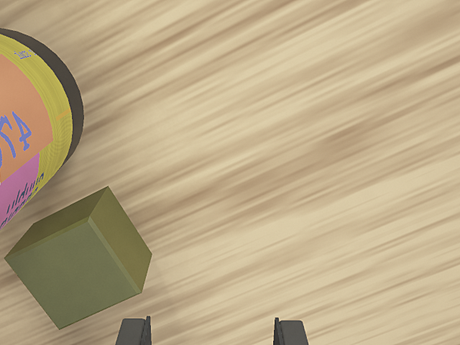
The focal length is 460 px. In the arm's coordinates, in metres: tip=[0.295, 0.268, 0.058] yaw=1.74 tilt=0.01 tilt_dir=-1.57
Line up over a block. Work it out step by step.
Block: at (82, 259)
Spot straight below the gripper: (214, 225)
Error right in the picture ~ -0.048 m
Error up in the picture ~ 0.001 m
Picture right, in the arm's axes = (cos(yaw), sin(yaw)) = (cos(1.74), sin(1.74)) = (-0.168, 0.986)
Picture up, in the arm's axes = (-sin(yaw), cos(yaw)) = (-0.986, -0.168)
Move = error right * picture right + error up * picture up = -0.048 * (-0.168, 0.986) + 0.001 * (-0.986, -0.168) = (0.007, -0.047) m
New position = tip + move = (0.295, 0.268) + (0.007, -0.047) = (0.302, 0.221) m
Distance to move = sqrt(0.007**2 + (-0.047)**2) = 0.048 m
Lined up to begin with (within 0.02 m)? 0.048 >= 0.02, so no
